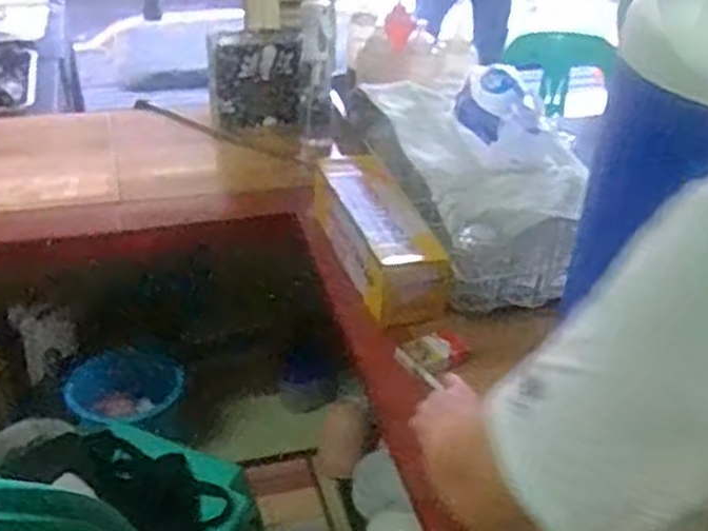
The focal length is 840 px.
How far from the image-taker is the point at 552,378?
1.776 ft

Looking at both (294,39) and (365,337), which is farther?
(294,39)

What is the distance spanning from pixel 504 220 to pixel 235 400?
3.793 ft

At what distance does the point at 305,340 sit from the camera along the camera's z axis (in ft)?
7.280

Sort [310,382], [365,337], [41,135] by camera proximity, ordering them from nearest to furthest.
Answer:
[365,337]
[41,135]
[310,382]

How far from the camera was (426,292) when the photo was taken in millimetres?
1281

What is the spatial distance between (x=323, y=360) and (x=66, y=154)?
0.802 metres

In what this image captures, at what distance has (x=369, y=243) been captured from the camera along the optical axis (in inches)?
51.30

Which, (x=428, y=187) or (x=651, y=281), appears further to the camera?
(x=428, y=187)

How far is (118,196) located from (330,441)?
0.817 m

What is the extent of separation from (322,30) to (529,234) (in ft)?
2.285

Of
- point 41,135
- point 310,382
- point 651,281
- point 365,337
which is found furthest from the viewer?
point 310,382

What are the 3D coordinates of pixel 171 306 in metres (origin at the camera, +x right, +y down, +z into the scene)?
(-0.474, 0.113, 2.227)

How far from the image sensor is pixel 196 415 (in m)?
2.175

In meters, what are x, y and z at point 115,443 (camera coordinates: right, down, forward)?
(-0.437, 0.329, 1.535)

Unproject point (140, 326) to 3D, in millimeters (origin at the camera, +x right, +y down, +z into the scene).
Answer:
(-550, 164, 2206)

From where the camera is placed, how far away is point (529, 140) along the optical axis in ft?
4.585

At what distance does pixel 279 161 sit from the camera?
1.928m

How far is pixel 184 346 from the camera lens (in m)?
2.217

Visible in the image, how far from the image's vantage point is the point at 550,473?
0.531 m

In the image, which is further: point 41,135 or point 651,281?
point 41,135

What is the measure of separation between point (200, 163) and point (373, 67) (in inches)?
17.91

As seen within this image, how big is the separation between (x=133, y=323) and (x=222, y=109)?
2.094 feet
